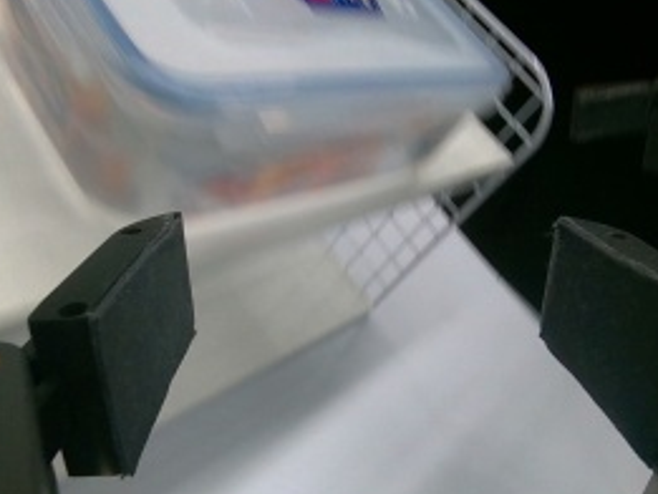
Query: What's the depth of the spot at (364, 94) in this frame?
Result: 7.4 inches
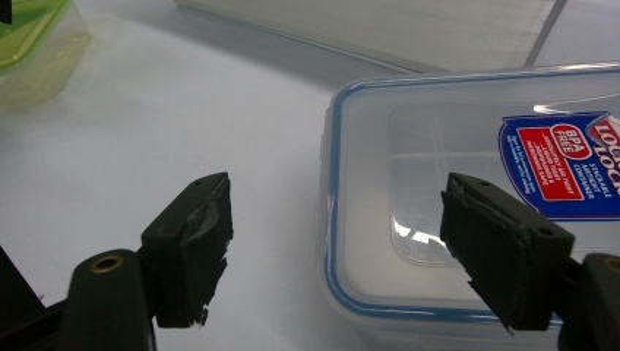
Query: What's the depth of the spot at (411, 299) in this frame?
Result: 4.3 inches
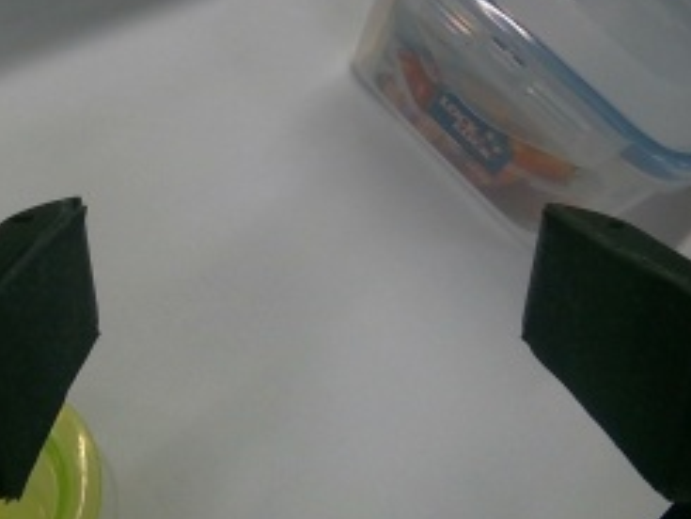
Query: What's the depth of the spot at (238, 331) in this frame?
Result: 7.4 inches
